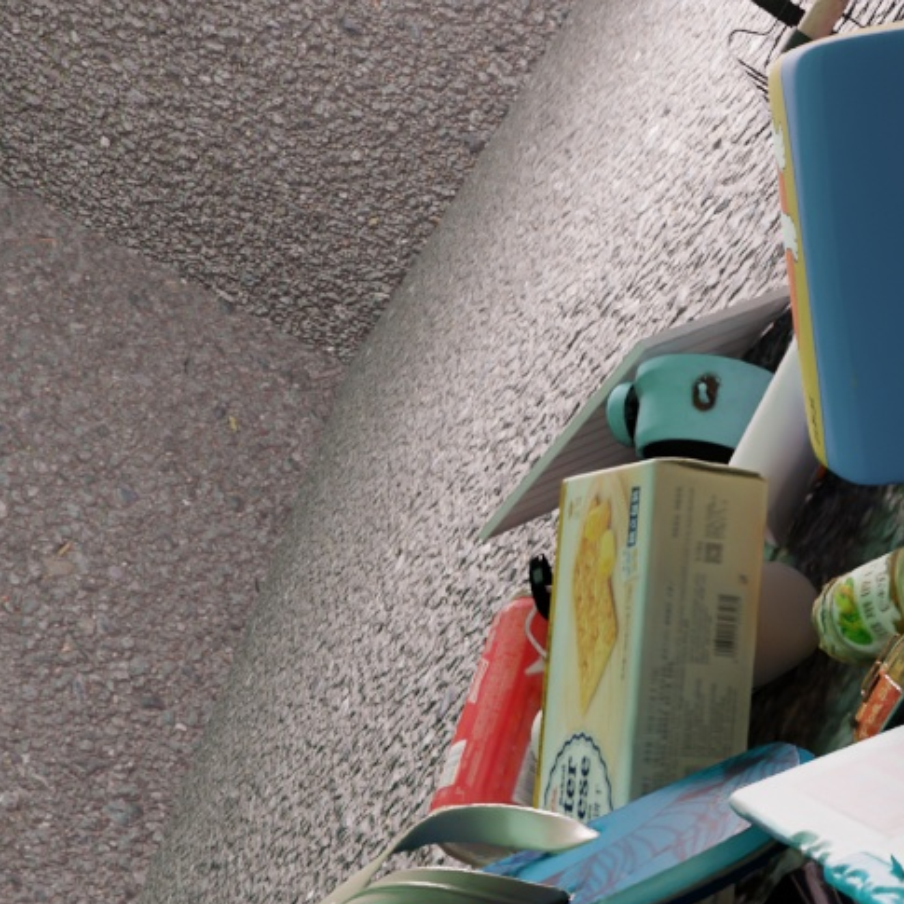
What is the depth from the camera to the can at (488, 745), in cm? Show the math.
Opposite edges: (534, 600), (449, 855)
Actual span across the line of sight ≈ 16.2 cm
Apparent span = sqrt((534 - 449)^2 + (855 - 600)^2) = 269 px
Focal length ≈ 1710 px
Depth = focal length * actual span / apparent span = 1710 * 16.2 / 269 = 103.0 cm
